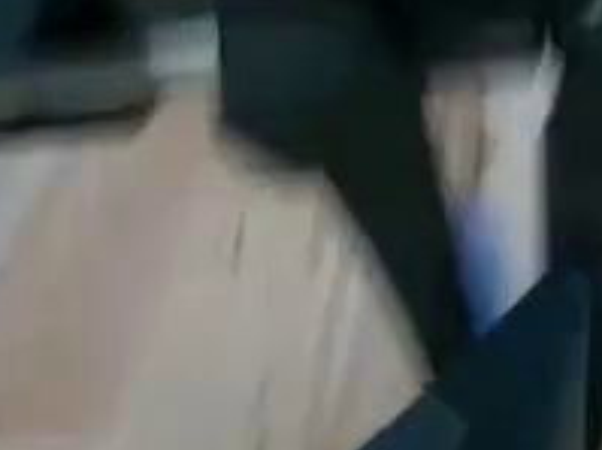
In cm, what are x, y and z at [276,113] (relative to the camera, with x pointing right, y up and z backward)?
(-0.3, 1.5, -13.5)

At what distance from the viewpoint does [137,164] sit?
0.329 metres

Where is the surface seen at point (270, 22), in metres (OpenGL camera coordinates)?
(-0.003, 0.027, -0.131)

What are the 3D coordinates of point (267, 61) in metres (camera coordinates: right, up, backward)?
(-0.004, 0.022, -0.132)

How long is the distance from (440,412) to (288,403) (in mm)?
171

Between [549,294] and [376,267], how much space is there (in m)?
0.049

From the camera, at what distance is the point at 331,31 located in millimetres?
130

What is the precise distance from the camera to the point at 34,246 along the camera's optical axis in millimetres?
304

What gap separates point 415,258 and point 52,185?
21.0 centimetres

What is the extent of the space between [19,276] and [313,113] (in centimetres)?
18.1

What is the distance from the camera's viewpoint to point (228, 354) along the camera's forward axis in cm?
25.6

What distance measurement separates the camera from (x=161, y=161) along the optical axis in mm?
328

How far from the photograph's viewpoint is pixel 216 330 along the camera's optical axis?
10.37 inches

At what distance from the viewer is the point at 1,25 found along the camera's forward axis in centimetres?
13.9

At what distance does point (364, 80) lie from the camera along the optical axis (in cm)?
13.1

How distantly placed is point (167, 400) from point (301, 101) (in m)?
0.132

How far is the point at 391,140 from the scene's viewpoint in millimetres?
134
